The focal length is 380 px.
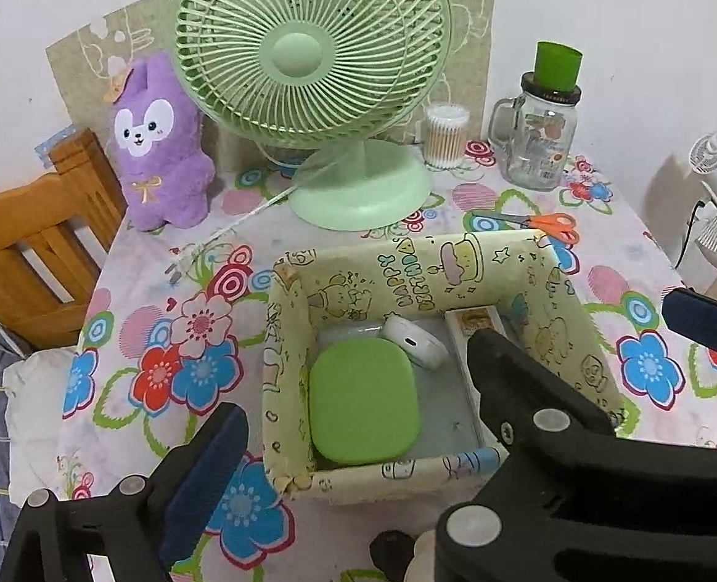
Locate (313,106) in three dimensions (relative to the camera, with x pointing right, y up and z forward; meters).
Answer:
(-0.036, 0.140, 0.264)

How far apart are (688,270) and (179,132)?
146.1 cm

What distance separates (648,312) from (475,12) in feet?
1.39

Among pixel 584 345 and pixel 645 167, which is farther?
pixel 645 167

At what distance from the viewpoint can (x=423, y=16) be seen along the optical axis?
0.21 m

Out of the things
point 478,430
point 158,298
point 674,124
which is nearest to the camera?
point 478,430

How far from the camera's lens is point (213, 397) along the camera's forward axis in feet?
0.99

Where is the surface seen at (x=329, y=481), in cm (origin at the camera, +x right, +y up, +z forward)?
(-1.5, -8.9, 16.2)

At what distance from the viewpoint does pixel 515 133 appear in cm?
40.1

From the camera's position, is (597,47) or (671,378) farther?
(597,47)

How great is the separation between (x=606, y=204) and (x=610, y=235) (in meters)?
0.07

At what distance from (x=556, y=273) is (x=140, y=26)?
53.0cm

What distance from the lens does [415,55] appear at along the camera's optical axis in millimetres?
239

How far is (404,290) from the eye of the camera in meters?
0.28

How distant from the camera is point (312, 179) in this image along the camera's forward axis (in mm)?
440

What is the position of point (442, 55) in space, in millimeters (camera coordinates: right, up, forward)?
(61, 183, 247)

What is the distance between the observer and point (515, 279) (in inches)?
11.16

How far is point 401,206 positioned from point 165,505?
388 mm

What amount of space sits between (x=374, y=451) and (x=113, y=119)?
47.6 centimetres

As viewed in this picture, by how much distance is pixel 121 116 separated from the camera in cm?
36.1

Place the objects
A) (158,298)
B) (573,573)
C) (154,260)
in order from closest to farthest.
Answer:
(573,573), (158,298), (154,260)

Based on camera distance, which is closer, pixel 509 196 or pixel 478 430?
pixel 478 430

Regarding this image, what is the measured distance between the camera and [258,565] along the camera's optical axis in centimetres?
21.5
